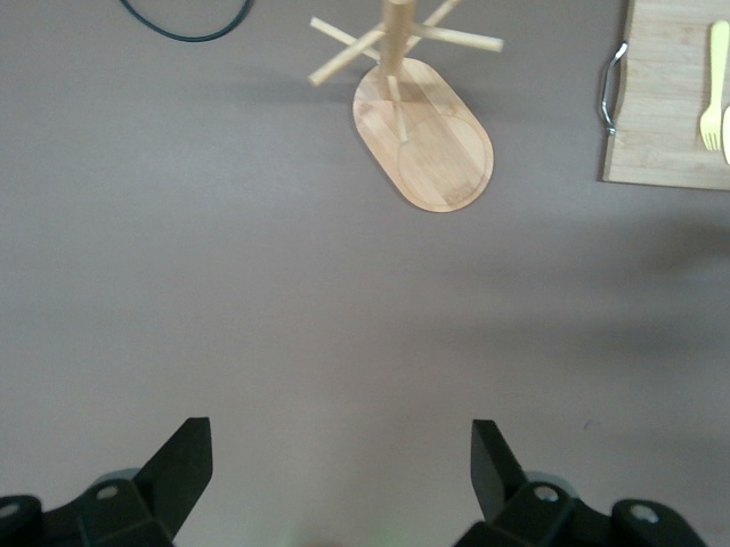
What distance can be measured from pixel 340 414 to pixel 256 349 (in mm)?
159

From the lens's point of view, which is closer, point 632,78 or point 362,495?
point 632,78

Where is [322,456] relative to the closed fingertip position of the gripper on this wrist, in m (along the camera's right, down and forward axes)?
(-0.060, 0.210, 0.508)

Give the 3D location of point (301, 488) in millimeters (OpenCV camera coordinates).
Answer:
(-103, 325, 680)

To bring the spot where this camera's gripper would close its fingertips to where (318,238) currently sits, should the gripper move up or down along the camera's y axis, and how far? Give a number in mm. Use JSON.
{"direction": "up", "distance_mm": 118}

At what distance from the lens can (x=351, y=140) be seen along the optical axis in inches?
23.60

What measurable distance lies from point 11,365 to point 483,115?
0.77 meters

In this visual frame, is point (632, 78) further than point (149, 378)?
No

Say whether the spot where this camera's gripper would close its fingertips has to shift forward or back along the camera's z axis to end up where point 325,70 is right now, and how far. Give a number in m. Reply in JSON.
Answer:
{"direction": "forward", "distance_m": 0.178}

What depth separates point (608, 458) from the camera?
67.3 cm

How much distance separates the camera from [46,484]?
679 millimetres

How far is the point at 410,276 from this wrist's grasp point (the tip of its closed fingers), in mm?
474

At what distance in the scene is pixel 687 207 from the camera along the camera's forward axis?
0.61 m

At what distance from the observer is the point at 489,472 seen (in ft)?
0.42

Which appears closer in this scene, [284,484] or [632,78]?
[632,78]

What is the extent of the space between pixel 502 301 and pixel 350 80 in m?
0.37

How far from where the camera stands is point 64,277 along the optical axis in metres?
0.63

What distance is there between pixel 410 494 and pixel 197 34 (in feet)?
2.38

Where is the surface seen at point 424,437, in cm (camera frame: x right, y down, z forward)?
(8.5, 24.0, 66.7)

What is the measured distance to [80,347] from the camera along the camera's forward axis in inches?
25.35

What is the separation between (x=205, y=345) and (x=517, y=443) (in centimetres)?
48.9

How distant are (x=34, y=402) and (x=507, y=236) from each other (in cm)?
73.8

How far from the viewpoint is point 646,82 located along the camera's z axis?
572 millimetres

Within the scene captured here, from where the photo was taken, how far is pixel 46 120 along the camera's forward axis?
59.4 centimetres

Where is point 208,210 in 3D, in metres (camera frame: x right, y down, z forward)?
(-0.223, -0.095, 0.613)
